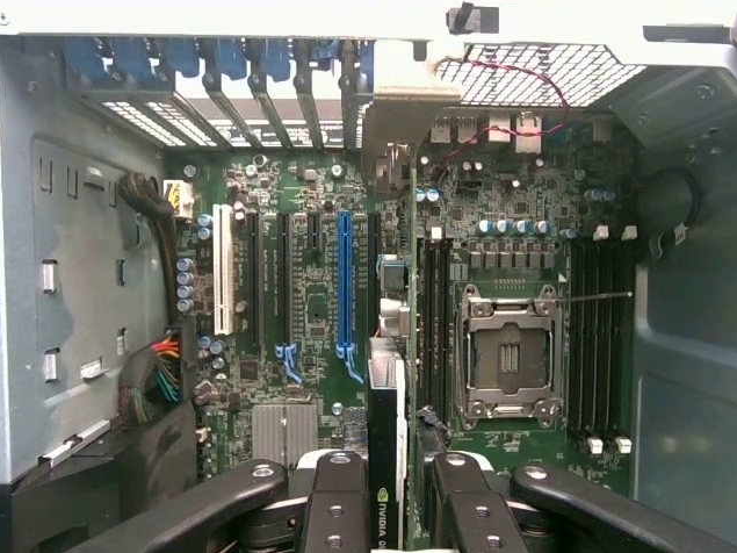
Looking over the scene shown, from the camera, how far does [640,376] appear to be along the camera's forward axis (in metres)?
0.318

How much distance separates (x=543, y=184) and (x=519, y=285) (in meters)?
0.073

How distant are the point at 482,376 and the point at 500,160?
15.1 centimetres

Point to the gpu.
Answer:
(387, 464)

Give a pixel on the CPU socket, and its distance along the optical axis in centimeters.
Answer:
[508,359], 32.1 centimeters

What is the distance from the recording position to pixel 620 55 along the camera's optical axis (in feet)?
0.588

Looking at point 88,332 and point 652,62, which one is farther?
point 88,332

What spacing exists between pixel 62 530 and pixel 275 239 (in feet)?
0.637

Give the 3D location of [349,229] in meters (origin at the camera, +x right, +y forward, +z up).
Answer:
(-0.013, 0.312, 0.032)

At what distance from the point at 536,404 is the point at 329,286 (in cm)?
16.8

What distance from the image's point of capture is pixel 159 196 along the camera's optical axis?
0.303 metres

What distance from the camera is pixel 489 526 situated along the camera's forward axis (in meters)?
0.078

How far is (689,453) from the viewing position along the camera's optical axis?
273 mm

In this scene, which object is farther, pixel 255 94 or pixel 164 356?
pixel 164 356

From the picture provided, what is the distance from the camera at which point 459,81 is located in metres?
0.245

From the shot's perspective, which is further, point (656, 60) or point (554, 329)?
point (554, 329)

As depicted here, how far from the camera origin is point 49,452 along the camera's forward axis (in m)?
0.191

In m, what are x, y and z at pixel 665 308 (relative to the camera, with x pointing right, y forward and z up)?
(0.197, 0.300, -0.021)

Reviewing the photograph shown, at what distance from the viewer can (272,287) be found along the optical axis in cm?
31.5
